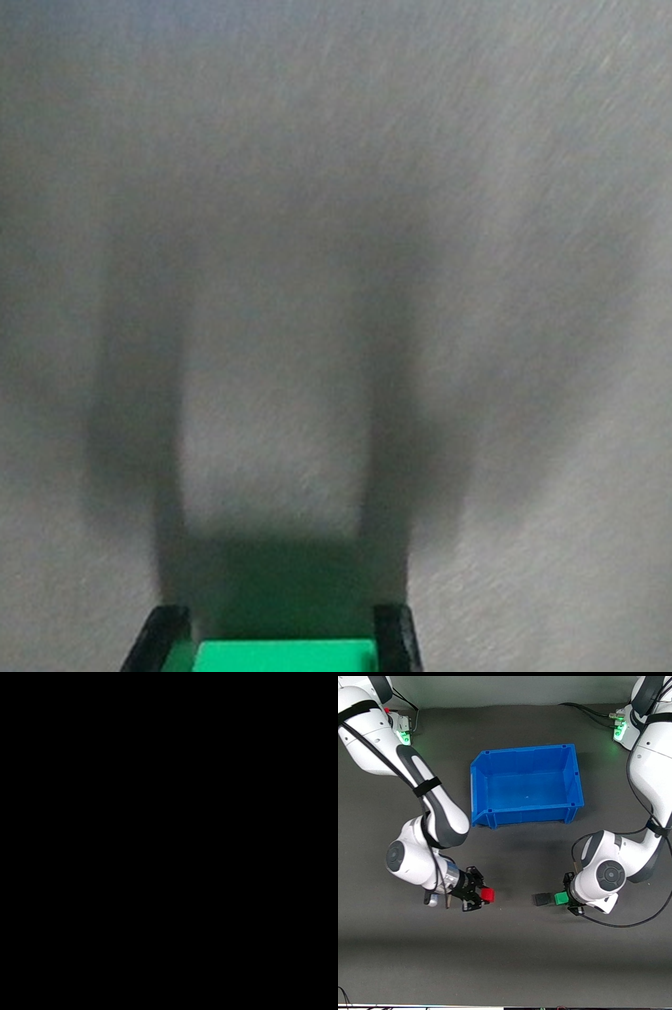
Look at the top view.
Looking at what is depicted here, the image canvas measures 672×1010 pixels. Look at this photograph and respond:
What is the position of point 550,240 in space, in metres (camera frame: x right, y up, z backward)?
(0.038, 0.017, -0.146)

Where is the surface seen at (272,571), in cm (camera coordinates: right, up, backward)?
(-1.3, -4.8, -16.4)

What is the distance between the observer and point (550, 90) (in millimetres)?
140

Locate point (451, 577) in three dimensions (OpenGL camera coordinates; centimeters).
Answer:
(2.3, -4.9, -16.2)

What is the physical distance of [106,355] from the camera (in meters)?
0.15

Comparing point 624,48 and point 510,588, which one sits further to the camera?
point 510,588

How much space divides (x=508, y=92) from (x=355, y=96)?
26 millimetres

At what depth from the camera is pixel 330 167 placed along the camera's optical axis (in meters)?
0.14

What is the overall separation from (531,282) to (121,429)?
82 millimetres

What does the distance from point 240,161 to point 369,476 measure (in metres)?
0.06

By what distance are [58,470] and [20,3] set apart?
0.09 m

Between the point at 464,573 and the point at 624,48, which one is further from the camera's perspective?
the point at 464,573

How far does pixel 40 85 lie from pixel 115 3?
0.02m

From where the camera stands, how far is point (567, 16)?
13.7cm

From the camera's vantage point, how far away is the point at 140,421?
15.7 centimetres

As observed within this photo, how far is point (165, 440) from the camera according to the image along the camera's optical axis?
15.8 cm

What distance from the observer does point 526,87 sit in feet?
0.46

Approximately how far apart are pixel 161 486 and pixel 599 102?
107 mm

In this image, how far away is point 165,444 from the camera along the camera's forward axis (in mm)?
158

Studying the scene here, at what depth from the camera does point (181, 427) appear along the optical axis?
0.16m
